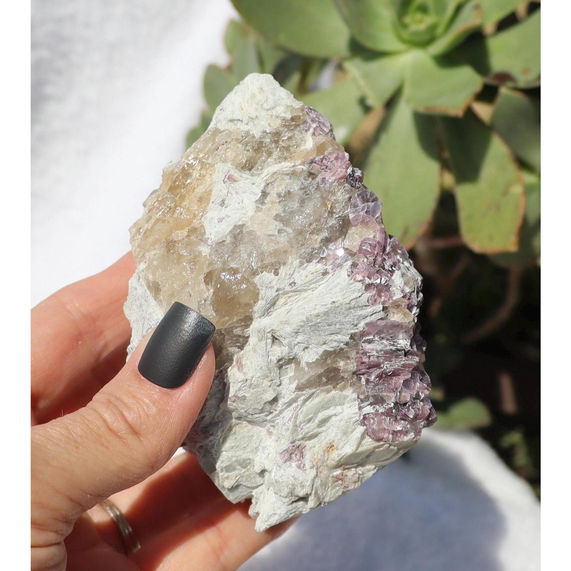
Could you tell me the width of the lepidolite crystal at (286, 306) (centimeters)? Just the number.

6.7

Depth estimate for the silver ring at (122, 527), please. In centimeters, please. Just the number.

27.0

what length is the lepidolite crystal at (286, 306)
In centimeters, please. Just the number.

9.6

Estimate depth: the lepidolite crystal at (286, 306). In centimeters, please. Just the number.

21.5

